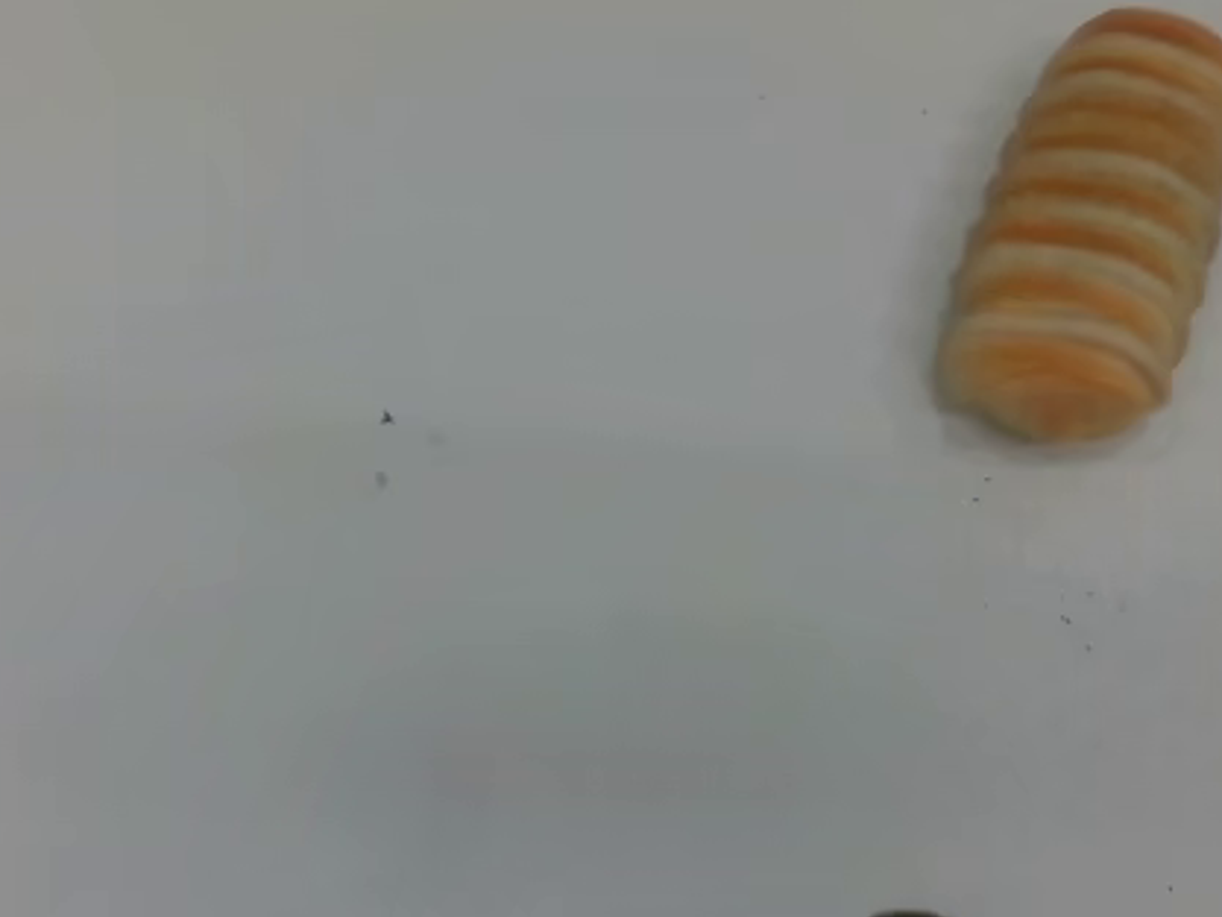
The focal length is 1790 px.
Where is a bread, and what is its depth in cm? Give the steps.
Pixel: (1094, 227)
Edges: (988, 189), (1210, 263)
Apparent span = sqrt((1210 - 988)**2 + (263 - 189)**2) = 234 px
Physical span ~ 6.5 cm
Distance = focal length * physical span / apparent span = 1790 * 6.5 / 234 = 49.7 cm
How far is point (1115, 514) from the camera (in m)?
0.499
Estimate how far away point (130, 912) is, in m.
0.447
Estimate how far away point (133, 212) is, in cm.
54.8
